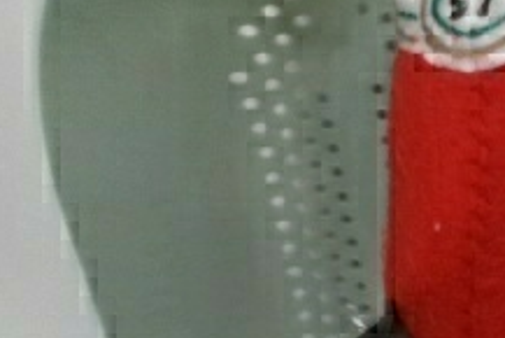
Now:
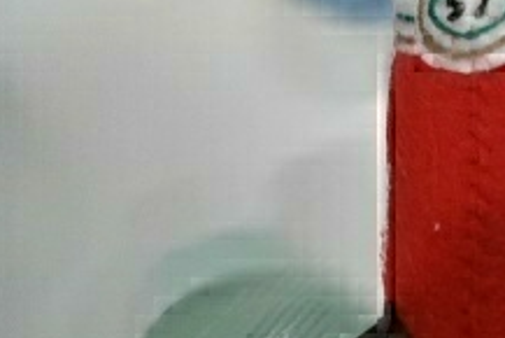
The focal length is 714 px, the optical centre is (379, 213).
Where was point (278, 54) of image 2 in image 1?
out of view
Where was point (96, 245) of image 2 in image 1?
out of view
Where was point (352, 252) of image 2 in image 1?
out of view
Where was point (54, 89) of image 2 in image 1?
out of view
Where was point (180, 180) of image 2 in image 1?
out of view
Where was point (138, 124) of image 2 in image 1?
out of view
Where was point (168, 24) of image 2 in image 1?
out of view
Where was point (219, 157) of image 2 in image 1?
out of view
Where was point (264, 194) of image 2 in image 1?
out of view
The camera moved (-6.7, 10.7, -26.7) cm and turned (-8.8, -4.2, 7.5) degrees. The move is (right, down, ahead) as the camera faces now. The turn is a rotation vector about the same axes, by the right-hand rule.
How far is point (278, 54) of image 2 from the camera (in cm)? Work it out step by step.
In image 1: out of view, so can't triangulate
Estimated depth ~ 42.7 cm
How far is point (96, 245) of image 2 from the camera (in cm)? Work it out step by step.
In image 1: out of view, so can't triangulate
Estimated depth ~ 41.4 cm
